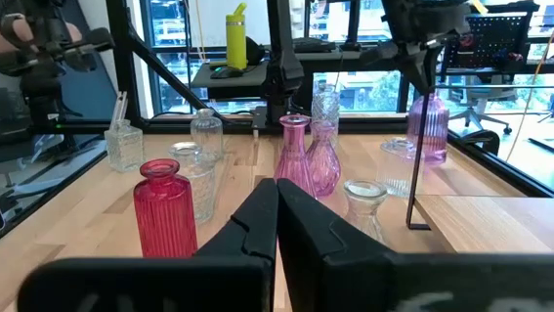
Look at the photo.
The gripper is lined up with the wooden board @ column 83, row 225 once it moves twenty-four centimetres to the left and twenty-one centimetres down.
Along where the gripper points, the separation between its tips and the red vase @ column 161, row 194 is fourteen centimetres.
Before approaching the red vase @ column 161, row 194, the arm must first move nine centimetres to the left and nine centimetres down.
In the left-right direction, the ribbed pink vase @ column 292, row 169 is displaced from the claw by four centimetres to the right.
